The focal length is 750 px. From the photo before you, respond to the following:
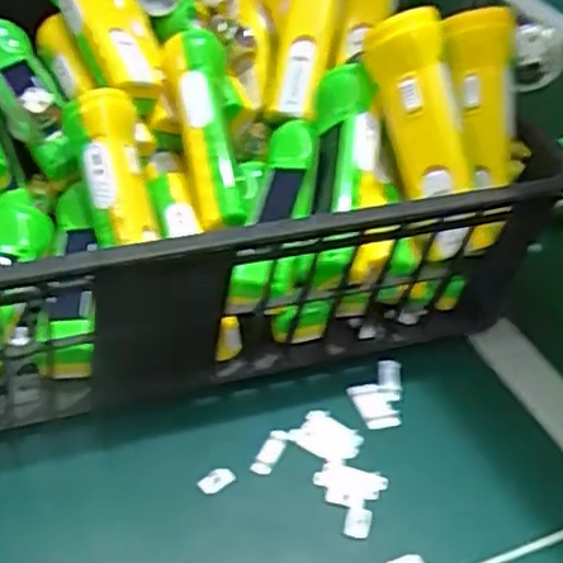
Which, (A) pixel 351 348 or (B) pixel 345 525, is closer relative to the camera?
(B) pixel 345 525

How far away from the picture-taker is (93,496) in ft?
1.445

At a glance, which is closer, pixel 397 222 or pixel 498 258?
pixel 397 222

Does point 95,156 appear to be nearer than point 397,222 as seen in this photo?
No

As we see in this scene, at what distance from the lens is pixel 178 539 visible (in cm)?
43.2

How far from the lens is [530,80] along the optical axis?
1.938 feet

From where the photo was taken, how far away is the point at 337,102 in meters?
0.578

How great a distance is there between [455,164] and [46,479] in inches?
13.50

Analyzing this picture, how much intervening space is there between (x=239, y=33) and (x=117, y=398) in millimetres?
332

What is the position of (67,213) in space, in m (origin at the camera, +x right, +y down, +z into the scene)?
(-0.159, -0.051, 0.553)

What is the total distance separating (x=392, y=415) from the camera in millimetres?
533

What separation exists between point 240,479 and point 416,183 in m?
0.245

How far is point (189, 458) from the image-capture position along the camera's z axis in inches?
18.52

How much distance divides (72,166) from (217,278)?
0.177 metres

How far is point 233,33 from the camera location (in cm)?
64.6

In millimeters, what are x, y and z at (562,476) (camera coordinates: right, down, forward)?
(185, 131, 522)

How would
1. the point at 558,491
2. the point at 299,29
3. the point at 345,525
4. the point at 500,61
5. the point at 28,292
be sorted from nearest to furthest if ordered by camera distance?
1. the point at 28,292
2. the point at 345,525
3. the point at 558,491
4. the point at 500,61
5. the point at 299,29

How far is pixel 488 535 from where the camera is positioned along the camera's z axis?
0.475 m

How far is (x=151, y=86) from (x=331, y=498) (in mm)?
340

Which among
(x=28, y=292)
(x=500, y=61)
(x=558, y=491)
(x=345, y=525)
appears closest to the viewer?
(x=28, y=292)

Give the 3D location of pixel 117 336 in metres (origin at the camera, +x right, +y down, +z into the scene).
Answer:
(-0.101, 0.033, 0.453)

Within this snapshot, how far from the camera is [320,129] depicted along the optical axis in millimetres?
588

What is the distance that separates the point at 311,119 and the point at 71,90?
0.202 meters
